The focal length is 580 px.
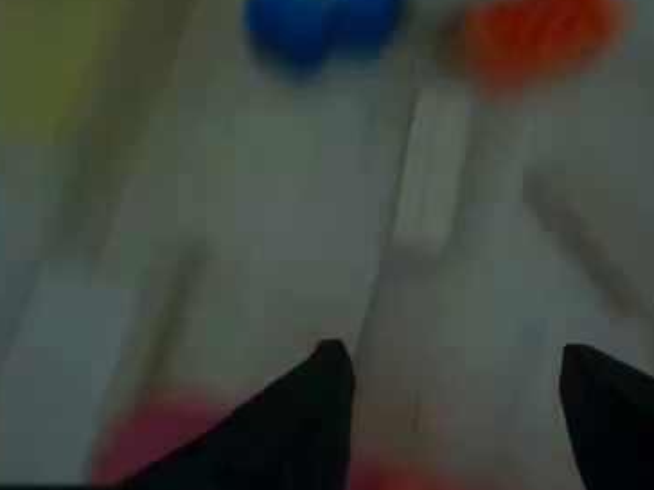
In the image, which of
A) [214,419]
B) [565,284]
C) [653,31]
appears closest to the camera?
[214,419]

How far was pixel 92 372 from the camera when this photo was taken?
247mm

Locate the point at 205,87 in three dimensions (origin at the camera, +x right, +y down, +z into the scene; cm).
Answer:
(-5.2, -6.9, 27.0)

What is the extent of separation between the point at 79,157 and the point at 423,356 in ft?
0.55

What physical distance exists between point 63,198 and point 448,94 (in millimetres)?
169

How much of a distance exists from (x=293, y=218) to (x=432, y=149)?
0.217ft

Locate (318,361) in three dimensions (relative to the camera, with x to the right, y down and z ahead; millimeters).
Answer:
(-1, 19, 96)

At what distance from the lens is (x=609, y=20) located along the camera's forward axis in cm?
24.5

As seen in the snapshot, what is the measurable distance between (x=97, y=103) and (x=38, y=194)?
0.05 metres

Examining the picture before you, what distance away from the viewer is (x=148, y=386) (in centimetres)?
24.5

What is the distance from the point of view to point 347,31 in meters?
0.25

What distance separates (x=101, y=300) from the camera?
25.3 centimetres

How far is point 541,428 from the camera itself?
0.23 m

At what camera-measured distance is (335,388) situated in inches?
3.35

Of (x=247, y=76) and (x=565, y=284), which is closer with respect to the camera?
(x=565, y=284)

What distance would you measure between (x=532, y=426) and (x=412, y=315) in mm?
70

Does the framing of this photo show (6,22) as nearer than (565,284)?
No

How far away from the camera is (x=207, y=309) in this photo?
250mm

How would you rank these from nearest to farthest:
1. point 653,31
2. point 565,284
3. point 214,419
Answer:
point 214,419, point 565,284, point 653,31

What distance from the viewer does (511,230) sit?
0.823 ft

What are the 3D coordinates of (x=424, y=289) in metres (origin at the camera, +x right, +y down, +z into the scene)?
(0.043, 0.019, 0.248)

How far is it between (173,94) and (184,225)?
5.9 cm

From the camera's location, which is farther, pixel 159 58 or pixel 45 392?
pixel 159 58
